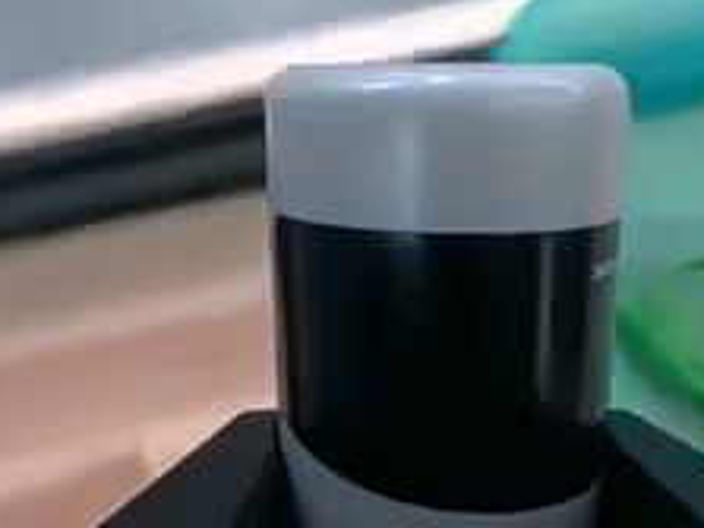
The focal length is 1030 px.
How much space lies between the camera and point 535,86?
0.081 metres

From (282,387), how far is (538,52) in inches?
5.50

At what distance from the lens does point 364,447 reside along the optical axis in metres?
0.087

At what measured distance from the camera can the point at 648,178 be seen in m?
0.267

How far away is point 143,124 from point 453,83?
0.180 meters

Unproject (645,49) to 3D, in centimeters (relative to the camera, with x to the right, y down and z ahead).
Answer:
(6.8, -5.0, 23.8)

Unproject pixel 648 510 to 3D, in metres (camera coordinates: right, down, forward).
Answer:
(0.025, 0.021, 0.087)

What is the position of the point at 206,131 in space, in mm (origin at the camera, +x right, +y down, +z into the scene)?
(-36, -33, 252)

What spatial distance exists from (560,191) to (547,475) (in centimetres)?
2.4

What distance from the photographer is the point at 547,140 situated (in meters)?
0.082

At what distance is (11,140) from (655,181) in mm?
163

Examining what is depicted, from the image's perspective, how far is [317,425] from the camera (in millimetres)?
89

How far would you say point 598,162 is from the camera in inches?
3.34

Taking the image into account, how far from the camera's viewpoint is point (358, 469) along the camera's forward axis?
0.287 feet

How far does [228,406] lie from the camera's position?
24.8 cm

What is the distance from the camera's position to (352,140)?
0.272 feet
